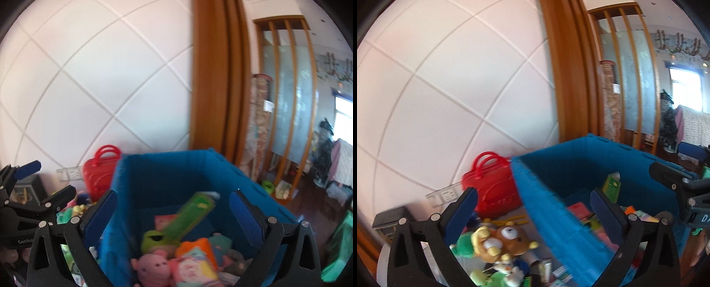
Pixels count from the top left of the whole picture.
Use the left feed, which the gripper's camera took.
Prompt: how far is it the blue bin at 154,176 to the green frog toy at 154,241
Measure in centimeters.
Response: 31cm

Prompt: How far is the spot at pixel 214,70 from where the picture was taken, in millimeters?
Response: 675mm

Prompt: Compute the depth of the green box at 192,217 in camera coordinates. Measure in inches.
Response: 14in

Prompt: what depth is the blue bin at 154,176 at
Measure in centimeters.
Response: 60cm

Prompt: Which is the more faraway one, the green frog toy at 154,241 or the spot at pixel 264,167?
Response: the spot at pixel 264,167

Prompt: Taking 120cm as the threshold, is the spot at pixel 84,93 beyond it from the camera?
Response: no

